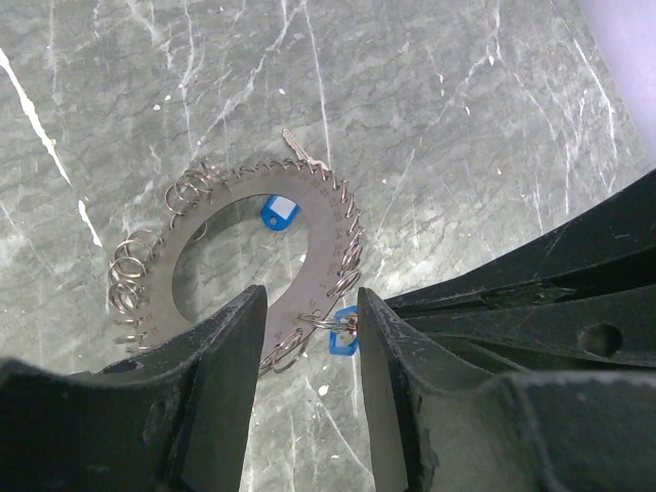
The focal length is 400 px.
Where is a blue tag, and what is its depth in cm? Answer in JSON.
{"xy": [279, 212], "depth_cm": 29.1}
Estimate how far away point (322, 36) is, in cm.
33.4
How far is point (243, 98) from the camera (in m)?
0.297
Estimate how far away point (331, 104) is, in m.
0.326
